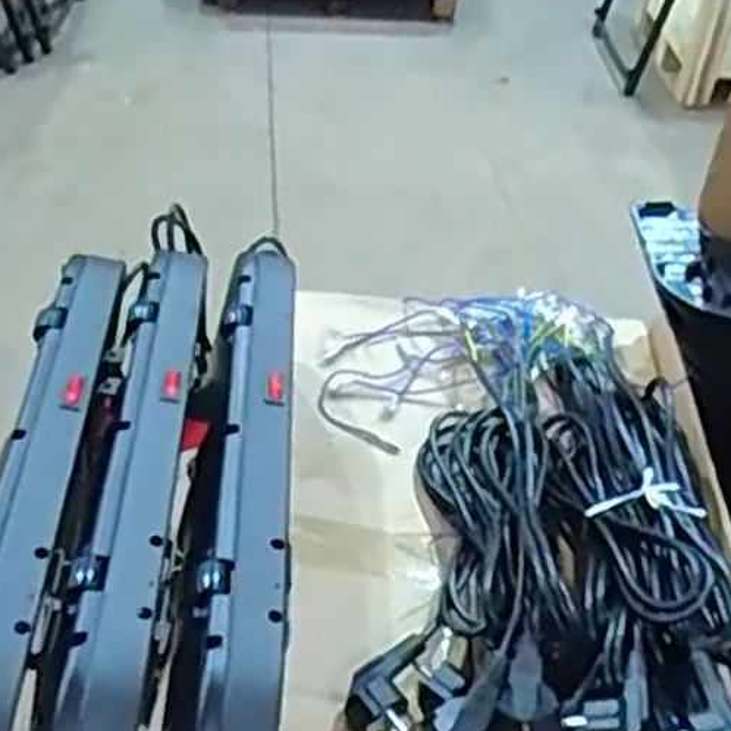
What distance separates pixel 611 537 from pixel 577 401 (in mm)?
123

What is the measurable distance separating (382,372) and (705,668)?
0.382 meters

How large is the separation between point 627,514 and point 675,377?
0.214m

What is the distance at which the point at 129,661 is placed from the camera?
54.9 centimetres

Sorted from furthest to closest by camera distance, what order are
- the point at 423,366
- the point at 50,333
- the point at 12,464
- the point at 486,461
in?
1. the point at 423,366
2. the point at 486,461
3. the point at 50,333
4. the point at 12,464

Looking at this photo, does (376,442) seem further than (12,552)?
Yes

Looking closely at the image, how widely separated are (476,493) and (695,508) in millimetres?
166

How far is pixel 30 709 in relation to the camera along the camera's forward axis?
546mm

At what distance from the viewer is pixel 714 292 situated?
33.00 inches

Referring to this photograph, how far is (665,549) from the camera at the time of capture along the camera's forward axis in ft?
2.292

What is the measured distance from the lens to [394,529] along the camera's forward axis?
31.26 inches

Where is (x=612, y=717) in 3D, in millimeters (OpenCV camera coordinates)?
(141, 201, 606)

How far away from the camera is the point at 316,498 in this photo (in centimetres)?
80.2

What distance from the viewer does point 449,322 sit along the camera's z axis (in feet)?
3.134

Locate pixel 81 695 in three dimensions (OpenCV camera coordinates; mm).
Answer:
(-145, 168, 535)

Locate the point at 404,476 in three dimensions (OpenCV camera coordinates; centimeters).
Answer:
(3.0, 8.8, 84.0)

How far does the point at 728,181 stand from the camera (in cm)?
92.2

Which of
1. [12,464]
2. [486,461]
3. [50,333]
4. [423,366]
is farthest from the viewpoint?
[423,366]

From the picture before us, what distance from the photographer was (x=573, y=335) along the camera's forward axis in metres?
0.935

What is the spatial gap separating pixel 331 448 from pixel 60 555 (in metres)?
0.307

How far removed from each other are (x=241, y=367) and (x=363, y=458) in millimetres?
167

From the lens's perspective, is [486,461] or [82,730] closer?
[82,730]

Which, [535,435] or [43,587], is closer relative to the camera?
[43,587]
